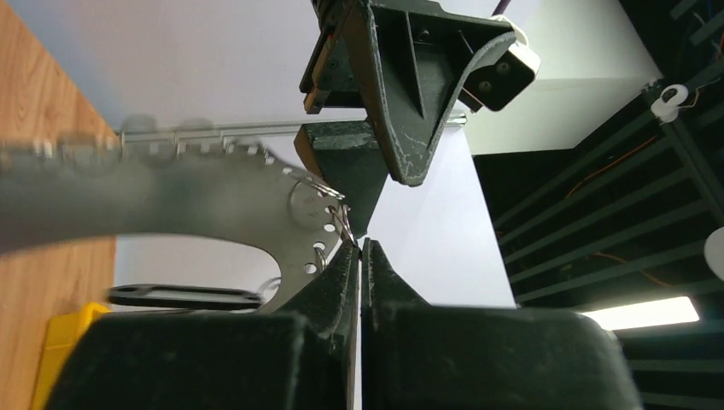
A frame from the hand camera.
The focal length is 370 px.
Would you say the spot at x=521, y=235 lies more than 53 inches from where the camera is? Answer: Yes.
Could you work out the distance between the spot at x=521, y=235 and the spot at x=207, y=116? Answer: 250.1 centimeters.
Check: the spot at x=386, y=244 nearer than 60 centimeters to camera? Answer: No.
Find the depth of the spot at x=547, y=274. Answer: 259.2 centimeters.
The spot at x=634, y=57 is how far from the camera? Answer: 177.8 centimeters.
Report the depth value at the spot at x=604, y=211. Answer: 215.4 centimeters.
